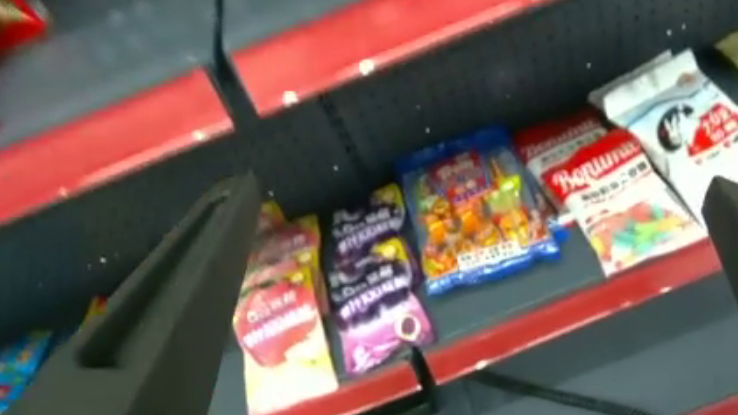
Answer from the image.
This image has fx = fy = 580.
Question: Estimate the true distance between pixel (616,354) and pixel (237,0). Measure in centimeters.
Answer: about 84.6 cm

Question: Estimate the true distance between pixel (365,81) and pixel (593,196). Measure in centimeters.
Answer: about 32.0 cm

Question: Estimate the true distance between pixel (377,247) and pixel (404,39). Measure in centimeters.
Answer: about 43.0 cm

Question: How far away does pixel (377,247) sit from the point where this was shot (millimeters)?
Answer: about 767 mm

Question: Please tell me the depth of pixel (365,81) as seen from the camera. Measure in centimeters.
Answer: about 75.0 cm

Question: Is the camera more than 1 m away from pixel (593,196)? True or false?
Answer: false

